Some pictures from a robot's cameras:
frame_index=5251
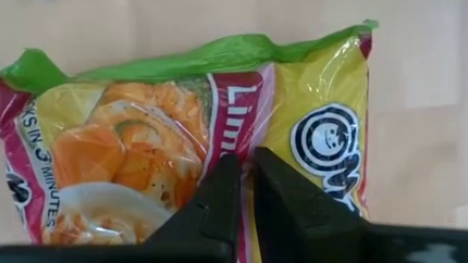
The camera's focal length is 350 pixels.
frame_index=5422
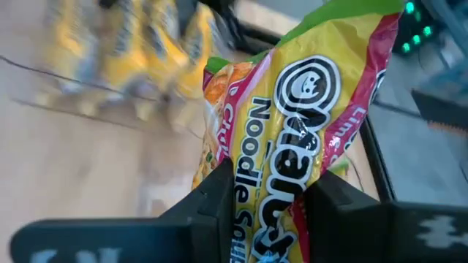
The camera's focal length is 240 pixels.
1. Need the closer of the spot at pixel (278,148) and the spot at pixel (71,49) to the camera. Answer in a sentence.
In the comparison between the spot at pixel (278,148) and the spot at pixel (71,49), the closer to the camera is the spot at pixel (278,148).
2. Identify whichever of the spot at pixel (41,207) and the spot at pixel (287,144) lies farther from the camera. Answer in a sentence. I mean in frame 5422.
From the camera's viewpoint, the farther of the spot at pixel (41,207) and the spot at pixel (287,144) is the spot at pixel (41,207).
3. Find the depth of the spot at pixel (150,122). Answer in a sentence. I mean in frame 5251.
Relative to the camera, the spot at pixel (150,122) sits at a depth of 9 cm.
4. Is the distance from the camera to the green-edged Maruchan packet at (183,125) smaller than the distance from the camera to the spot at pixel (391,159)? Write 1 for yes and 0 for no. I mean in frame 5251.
1
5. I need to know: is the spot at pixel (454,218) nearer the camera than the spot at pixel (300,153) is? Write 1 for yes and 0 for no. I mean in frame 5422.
1
